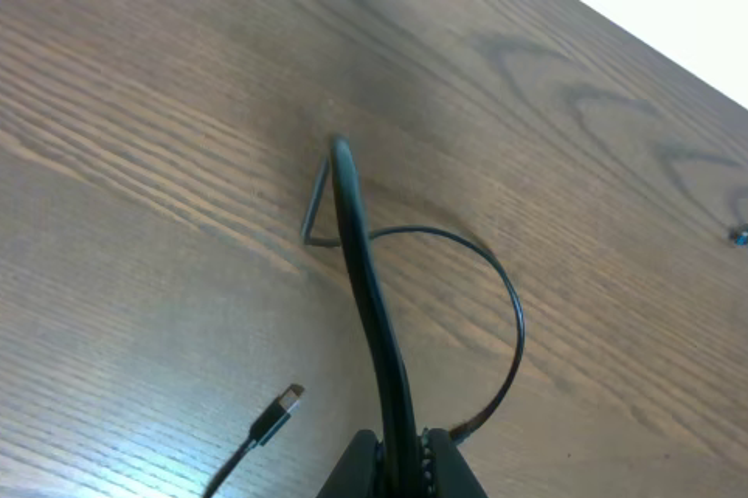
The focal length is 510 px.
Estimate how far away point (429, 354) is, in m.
0.39
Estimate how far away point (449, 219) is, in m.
0.41
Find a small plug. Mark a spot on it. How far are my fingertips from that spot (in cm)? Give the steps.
Where the fingertips would meet: pixel (397, 458), depth ≈ 9.5 cm
Small plug: pixel (277, 413), depth ≈ 35.1 cm
Forward = object depth - fingertip depth = 35.1 - 9.5 = 25.6 cm
Right of the fingertips ≈ -8.6 cm
Down from the fingertips ≈ 5.9 cm
Distance = √(forward² + right² + down²) = √(25.6² + (-8.6)² + 5.9²) = 27.6 cm
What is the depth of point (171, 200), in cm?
34.9
